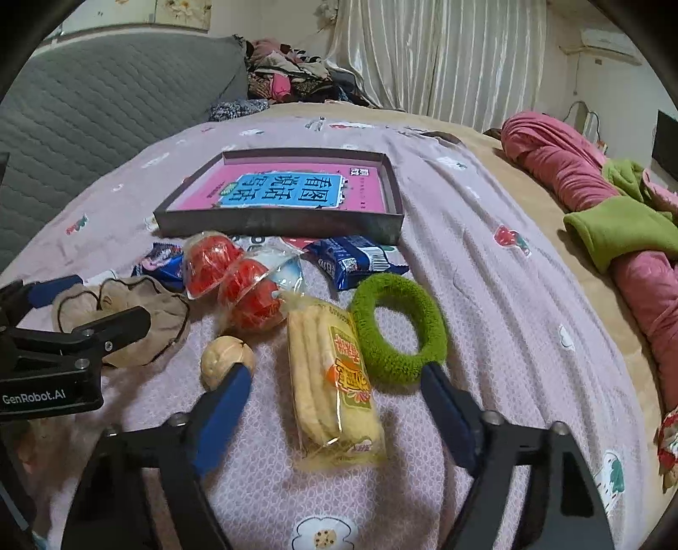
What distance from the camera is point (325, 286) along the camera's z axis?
0.688 ft

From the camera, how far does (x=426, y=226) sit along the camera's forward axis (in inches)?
11.18

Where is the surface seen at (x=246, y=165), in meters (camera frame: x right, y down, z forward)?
(-0.168, -0.243, 0.420)

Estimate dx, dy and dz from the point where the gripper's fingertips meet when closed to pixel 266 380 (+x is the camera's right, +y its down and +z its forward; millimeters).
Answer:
(-43, 14, 18)

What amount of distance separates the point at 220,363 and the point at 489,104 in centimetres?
313.0

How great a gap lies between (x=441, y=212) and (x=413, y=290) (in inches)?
7.45

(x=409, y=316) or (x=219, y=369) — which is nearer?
(x=219, y=369)

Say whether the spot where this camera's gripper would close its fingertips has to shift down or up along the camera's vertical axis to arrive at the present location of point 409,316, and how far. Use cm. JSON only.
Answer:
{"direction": "up", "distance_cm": 2.1}

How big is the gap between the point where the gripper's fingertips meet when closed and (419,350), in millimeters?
67

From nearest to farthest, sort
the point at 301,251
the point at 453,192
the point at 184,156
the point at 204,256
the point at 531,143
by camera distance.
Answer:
1. the point at 204,256
2. the point at 301,251
3. the point at 453,192
4. the point at 184,156
5. the point at 531,143

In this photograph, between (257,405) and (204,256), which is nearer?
(257,405)

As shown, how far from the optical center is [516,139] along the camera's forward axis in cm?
59.2

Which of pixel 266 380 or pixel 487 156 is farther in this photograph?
pixel 487 156

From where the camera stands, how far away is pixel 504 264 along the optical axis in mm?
243

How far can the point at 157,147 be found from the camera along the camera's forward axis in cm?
55.4

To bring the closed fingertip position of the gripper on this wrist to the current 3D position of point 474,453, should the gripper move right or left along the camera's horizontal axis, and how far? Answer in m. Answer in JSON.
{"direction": "right", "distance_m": 0.039}

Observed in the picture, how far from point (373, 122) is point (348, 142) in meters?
0.460

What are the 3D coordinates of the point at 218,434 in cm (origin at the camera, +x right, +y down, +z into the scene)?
(-4.0, 4.7, 7.3)

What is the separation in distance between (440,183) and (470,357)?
342 millimetres

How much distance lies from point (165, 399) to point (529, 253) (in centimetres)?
40.2

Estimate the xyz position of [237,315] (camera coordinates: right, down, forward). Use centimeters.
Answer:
(-6.0, 1.2, 15.0)

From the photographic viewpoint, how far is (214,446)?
0.224 ft

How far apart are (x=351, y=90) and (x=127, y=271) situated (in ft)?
7.529

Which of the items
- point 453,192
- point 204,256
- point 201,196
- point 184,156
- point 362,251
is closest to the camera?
point 204,256

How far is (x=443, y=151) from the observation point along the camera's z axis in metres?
0.546

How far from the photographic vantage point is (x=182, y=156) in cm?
47.4

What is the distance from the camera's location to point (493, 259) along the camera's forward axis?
0.247 meters
